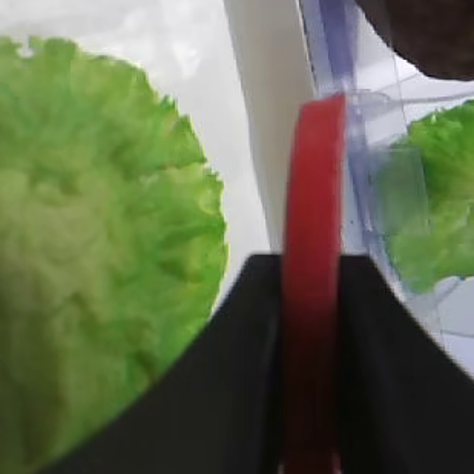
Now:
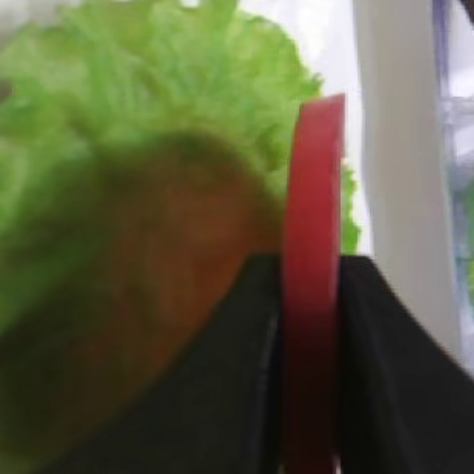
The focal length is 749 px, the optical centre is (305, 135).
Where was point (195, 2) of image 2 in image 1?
[30, 53]
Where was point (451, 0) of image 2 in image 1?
[350, 3]
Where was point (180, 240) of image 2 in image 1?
[34, 246]
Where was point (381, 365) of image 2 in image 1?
on the gripper
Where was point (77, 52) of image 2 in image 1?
out of view
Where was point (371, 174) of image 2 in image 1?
[266, 168]
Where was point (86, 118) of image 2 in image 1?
out of view
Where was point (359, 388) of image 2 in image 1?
on the gripper
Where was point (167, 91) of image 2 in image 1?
[9, 128]
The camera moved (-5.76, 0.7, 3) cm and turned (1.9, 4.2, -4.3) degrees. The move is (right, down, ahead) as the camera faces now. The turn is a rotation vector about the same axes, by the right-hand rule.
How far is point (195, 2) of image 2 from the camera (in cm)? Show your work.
In image 1: (30, 53)
Lens distortion: small
Corrected for the turn = (30, 53) rotated by (-1.9, -4.2, 4.3) degrees = (-27, 53)
Disparity in x = -27 - 195 = -222 px
Pixels from centre = -27 - 305 = -332 px
Depth = (focal length * move right - pixels from centre * move ahead) / disparity = (749 * (-5.76) - (-332) * 3) / (-222) = (-4314.24 - (-996)) / (-222) = -3318.24 / (-222) = 14.9 cm
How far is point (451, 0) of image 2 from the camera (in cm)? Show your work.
In image 1: (350, 3)
Lens distortion: small
Corrected for the turn = (350, 3) rotated by (-1.9, -4.2, 4.3) degrees = (304, 30)
Disparity in x = 304 - 451 = -147 px
Pixels from centre = 304 - 305 = -1 px
Depth = (focal length * move right - pixels from centre * move ahead) / disparity = (749 * (-5.76) - (-1) * 3) / (-147) = (-4314.24 - (-3)) / (-147) = -4311.24 / (-147) = 29.3 cm
